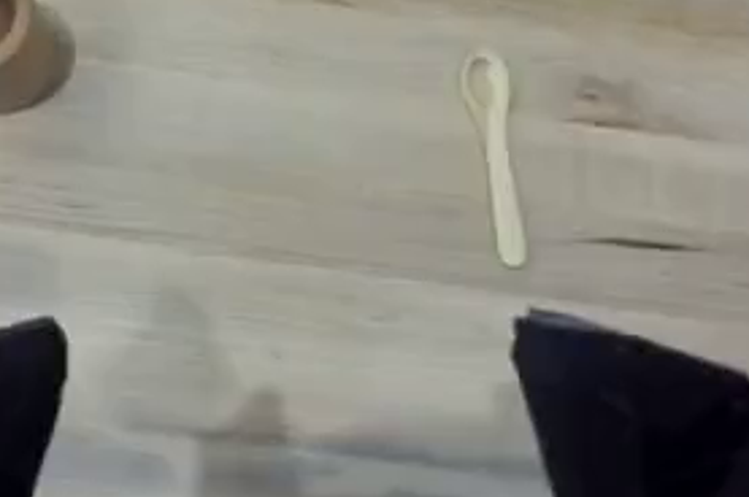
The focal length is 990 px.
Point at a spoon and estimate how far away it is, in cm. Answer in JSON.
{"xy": [482, 79], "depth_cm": 50.5}
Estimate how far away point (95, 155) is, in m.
0.491
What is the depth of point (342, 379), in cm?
47.8
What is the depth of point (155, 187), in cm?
49.0
